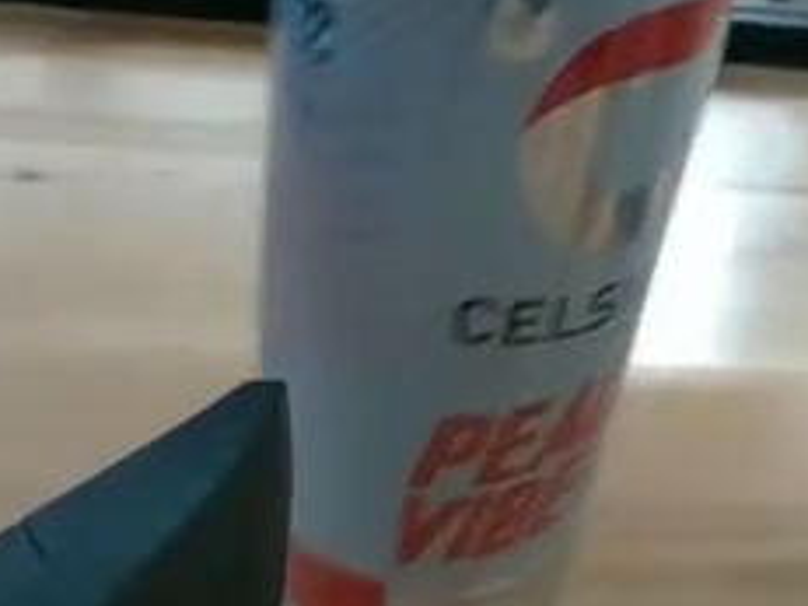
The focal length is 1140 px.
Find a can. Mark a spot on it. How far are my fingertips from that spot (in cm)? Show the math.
Where the fingertips would meet: pixel (598, 439), depth ≈ 11.0 cm
Can: pixel (494, 232), depth ≈ 13.1 cm
Ahead = object depth - fingertip depth = 13.1 - 11.0 = 2.1 cm
Right of the fingertips ≈ -1.0 cm
Down from the fingertips ≈ -2.0 cm
Total distance = √(ahead² + right² + down²) = √(2.1² + (-1.0)² + (-2.0)²) = 3.1 cm
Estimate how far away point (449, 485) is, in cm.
15.4
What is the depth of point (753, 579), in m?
0.244
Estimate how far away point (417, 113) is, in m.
0.124
